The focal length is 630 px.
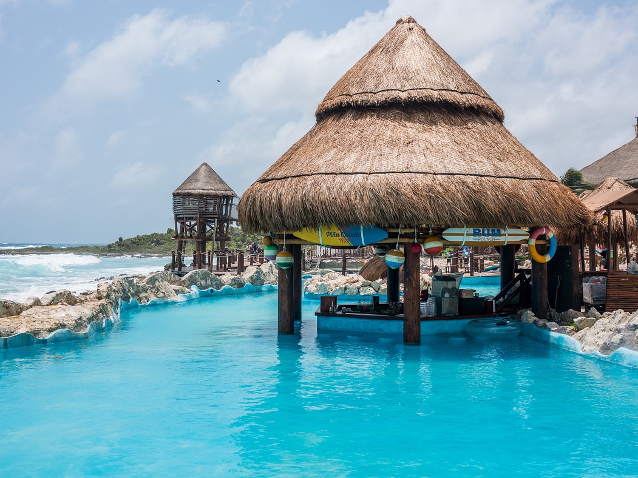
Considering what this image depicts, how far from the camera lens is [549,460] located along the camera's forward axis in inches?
232

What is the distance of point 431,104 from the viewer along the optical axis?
12.1m

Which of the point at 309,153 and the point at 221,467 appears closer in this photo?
the point at 221,467

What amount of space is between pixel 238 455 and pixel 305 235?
6270 mm

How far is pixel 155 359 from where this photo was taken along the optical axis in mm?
10826

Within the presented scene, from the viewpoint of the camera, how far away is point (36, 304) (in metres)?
15.0

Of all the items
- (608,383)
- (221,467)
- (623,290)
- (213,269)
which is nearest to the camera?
(221,467)

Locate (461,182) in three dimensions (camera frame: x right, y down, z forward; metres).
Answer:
(2.40, -0.96, 10.53)

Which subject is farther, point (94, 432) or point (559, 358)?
point (559, 358)

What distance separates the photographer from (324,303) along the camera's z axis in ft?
45.3

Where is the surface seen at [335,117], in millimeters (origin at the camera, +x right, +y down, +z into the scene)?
(344, -2440, 12660)

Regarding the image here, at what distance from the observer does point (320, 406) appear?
773 centimetres

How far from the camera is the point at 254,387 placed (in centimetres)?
871

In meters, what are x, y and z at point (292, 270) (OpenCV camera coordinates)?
(-0.57, 0.67, 13.42)

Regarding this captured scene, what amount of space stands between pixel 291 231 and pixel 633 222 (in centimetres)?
1003

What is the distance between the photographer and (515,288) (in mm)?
14681

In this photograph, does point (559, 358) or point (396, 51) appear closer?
point (559, 358)

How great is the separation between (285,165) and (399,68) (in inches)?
118

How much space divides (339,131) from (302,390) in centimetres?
548

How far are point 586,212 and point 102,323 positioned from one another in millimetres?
10539

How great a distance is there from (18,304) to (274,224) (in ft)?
21.3

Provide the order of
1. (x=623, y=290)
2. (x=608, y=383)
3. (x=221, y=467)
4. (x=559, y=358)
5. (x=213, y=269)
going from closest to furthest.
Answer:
1. (x=221, y=467)
2. (x=608, y=383)
3. (x=559, y=358)
4. (x=623, y=290)
5. (x=213, y=269)

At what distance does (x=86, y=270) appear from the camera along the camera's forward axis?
177ft
